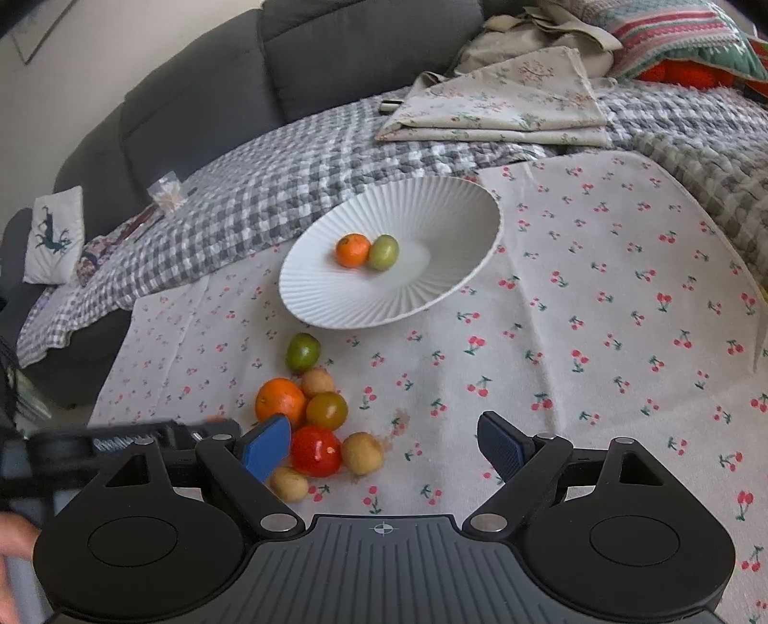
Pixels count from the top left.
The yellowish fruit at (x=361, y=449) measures 1.1 inches across.
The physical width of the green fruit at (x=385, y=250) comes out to 1.1 inches.
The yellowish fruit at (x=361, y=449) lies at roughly 8.4 inches from the camera.
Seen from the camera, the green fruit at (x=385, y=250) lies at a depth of 13.1 inches.
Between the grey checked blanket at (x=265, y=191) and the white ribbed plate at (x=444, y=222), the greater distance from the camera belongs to the grey checked blanket.
